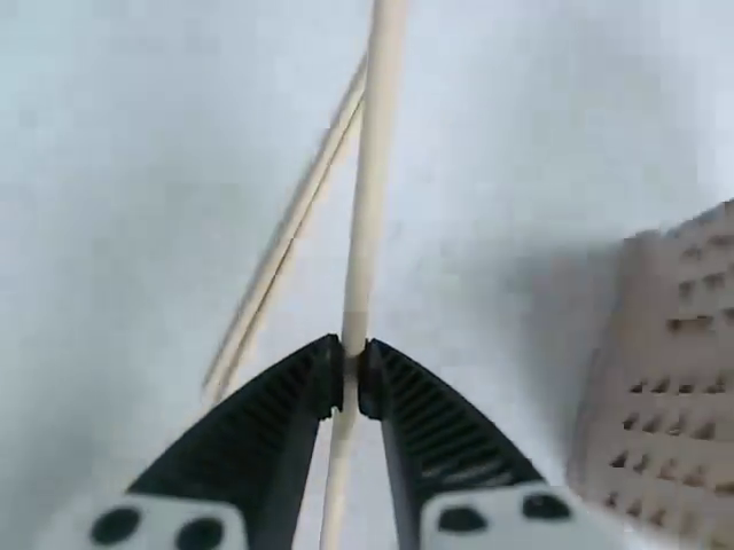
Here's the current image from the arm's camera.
What distance is the spot at (212, 500) from the camera at in centimetres? Just the number. Answer: 8.2
What distance separates the spot at (463, 211) from the camera in centimetres? Just the number. Answer: 27.4
From where this photo was taken, how far away is the spot at (411, 331) in centimetres? Just the number. Answer: 26.0
The spot at (110, 273) is how far from the camera in centimetres? Just the number. Answer: 25.9
what is distance of the spot at (208, 259) to the camera
Answer in centimetres. Just the number. Answer: 26.3
distance camera the spot at (219, 371)
Answer in centimetres. Just the number. Answer: 25.2
Report the depth value at the spot at (528, 330). Answer in centimetres. Just the number. Answer: 26.3
